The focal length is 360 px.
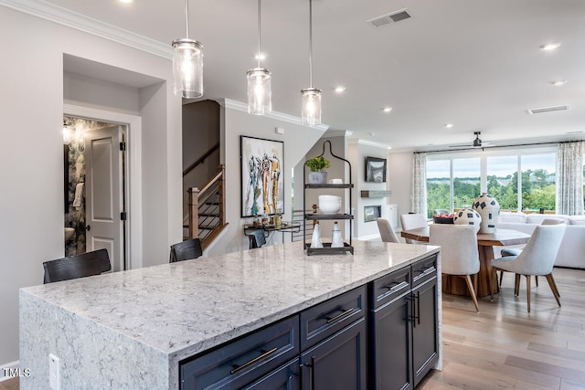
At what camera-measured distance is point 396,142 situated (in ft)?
32.5

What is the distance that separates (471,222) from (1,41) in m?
4.83

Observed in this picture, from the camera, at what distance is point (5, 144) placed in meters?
2.50

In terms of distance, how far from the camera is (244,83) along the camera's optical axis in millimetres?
4469

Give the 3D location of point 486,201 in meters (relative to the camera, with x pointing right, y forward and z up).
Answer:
(2.53, 4.75, -0.08)

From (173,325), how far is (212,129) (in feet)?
17.6

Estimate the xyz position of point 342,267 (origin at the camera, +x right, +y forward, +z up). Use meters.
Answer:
(0.27, 1.97, -0.39)

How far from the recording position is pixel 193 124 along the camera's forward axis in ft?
20.6

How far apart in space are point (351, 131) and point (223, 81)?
14.1ft

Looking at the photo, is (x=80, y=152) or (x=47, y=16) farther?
(x=80, y=152)

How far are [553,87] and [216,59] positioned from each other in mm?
4248

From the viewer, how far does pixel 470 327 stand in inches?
138

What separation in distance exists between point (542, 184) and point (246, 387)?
10.7 m

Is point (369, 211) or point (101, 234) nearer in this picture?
point (101, 234)

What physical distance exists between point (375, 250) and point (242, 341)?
1.59m

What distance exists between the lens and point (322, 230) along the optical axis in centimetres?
838

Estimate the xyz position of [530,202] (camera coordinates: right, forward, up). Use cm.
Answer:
(630, 964, -19)

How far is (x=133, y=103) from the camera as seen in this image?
372 cm

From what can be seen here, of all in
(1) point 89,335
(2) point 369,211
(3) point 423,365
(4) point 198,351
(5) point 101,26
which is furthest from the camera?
(2) point 369,211

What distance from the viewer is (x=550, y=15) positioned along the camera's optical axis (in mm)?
2787

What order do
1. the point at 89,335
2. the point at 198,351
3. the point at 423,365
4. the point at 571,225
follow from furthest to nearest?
the point at 571,225 > the point at 423,365 > the point at 89,335 > the point at 198,351

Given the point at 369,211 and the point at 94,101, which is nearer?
the point at 94,101

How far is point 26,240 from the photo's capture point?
2604mm
